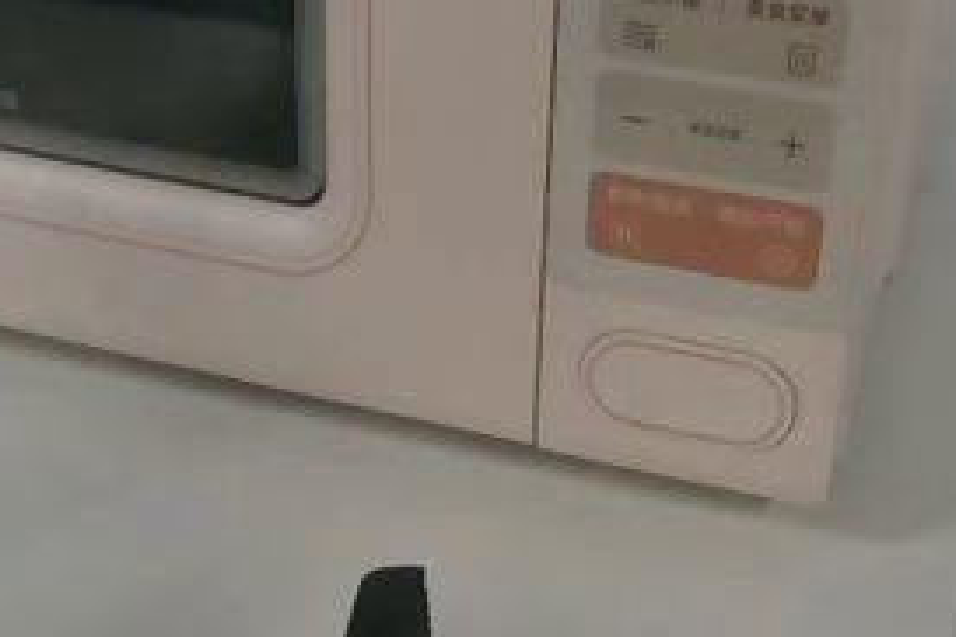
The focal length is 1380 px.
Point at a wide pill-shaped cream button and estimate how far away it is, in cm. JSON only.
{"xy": [691, 386], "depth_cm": 35.7}
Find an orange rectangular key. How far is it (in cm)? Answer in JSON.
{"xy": [705, 232], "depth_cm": 34.0}
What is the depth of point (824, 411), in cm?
35.1
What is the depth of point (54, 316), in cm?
40.9
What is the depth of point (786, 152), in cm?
32.7
